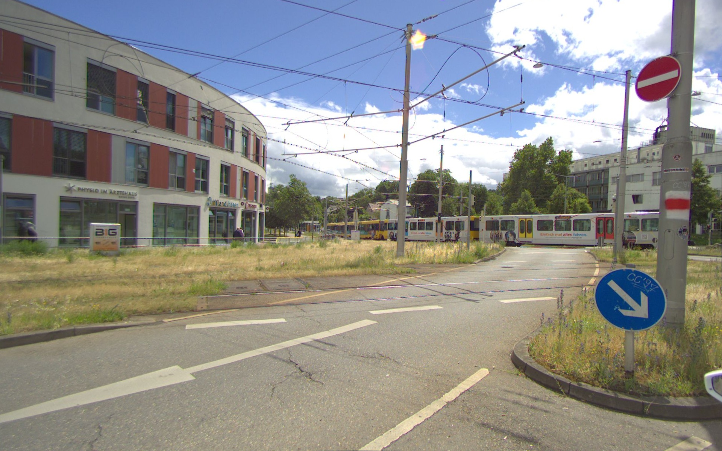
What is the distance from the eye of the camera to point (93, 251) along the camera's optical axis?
1636cm

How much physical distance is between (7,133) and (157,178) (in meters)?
7.98

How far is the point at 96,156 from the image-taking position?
2227cm

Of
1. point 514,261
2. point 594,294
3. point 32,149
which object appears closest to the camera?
point 594,294

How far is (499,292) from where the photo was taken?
28.2 ft

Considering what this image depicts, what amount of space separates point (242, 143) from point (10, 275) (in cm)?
2810

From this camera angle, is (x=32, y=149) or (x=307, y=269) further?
(x=32, y=149)

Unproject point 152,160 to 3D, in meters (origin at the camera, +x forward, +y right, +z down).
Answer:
(25.42, -14.53, -4.50)

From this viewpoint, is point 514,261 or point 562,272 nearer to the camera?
point 562,272

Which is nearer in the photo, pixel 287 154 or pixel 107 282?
pixel 107 282

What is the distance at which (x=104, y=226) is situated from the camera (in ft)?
54.6

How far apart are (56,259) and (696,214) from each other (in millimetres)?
64763

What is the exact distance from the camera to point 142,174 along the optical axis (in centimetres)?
2487

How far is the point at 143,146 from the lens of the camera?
2504 cm

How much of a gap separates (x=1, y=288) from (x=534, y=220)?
41341 mm

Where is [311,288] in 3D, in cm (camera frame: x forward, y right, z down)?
(855, -121, 134)

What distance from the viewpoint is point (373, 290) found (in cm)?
856

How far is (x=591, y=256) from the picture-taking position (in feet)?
63.9

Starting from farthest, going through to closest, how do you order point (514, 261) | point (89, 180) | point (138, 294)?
point (89, 180) → point (514, 261) → point (138, 294)

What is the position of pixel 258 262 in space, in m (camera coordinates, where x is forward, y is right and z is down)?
(13.00, -3.70, 1.16)

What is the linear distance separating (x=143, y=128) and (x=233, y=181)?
33.6 ft

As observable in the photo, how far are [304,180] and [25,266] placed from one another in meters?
35.6

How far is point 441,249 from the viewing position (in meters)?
18.4
